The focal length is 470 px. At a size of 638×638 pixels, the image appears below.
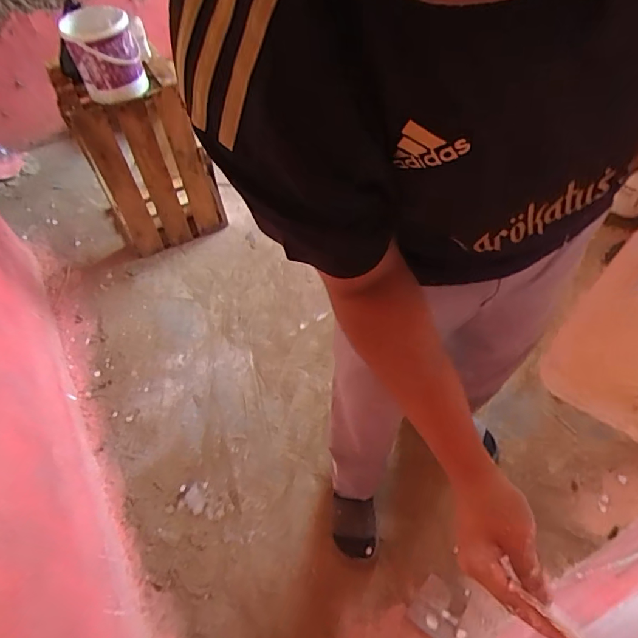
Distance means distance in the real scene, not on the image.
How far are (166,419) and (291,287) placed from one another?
0.589 meters

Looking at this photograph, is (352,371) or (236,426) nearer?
(352,371)

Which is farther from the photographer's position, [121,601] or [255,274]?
[255,274]

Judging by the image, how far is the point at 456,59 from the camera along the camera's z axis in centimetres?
71.5

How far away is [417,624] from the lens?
3.384ft

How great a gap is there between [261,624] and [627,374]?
3.206ft

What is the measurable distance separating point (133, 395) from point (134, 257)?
0.591 meters

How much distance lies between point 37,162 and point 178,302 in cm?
110.8

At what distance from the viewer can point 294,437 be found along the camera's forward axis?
130.3 centimetres

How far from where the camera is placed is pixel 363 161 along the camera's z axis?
0.721 meters

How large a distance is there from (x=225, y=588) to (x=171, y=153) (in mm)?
1284

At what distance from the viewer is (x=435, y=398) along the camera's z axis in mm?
453

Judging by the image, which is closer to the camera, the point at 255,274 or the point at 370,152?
the point at 370,152

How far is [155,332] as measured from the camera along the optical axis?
1.521m

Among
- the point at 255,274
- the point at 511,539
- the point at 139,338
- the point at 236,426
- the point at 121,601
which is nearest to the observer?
the point at 511,539

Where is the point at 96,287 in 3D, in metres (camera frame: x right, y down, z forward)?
(-0.778, -0.112, 1.636)

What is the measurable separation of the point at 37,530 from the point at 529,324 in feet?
3.329

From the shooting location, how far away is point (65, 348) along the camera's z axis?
1.460 m

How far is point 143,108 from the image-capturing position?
1386 millimetres

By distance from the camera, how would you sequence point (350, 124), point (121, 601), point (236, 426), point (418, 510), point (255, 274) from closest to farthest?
point (350, 124) < point (121, 601) < point (418, 510) < point (236, 426) < point (255, 274)

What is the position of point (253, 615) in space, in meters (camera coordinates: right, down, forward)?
(-0.148, 0.671, 1.058)

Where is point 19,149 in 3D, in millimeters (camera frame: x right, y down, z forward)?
(-1327, -751, 2072)

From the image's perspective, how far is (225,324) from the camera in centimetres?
154.2
